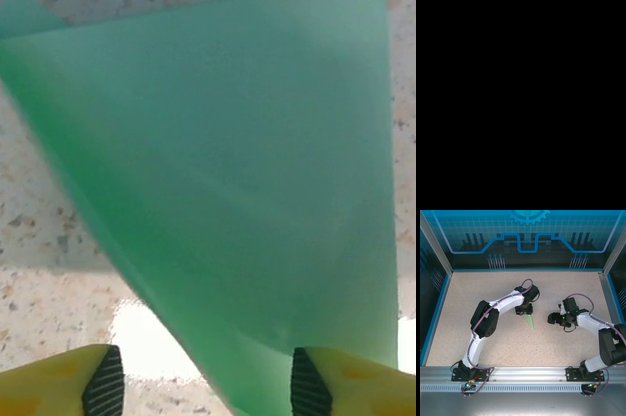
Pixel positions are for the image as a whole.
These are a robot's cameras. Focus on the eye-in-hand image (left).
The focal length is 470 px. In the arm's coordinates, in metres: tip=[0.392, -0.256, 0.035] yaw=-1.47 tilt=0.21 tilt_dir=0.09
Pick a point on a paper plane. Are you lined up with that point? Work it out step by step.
Paper plane: at (237, 172)
Where the gripper would land: (207, 315)
Gap right in the image ≈ 0.007 m
Gap up in the image ≈ 0.036 m
Image right, in the arm's axes = (cos(yaw), sin(yaw)) = (cos(-1.47), sin(-1.47)) = (0.101, -0.995)
Image up, in the arm's axes = (-sin(yaw), cos(yaw)) = (0.995, 0.101)
Move = gap right × image right + gap up × image up = 0.007 × (0.101, -0.995) + 0.036 × (0.995, 0.101) = (0.037, -0.003) m
New position = tip + move = (0.392, -0.256) + (0.037, -0.003) = (0.429, -0.259) m
Length of the move = √(0.037² + (-0.003)²) = 0.037 m
Lined up (within 0.02 m)? 0.037 ≥ 0.02, so no
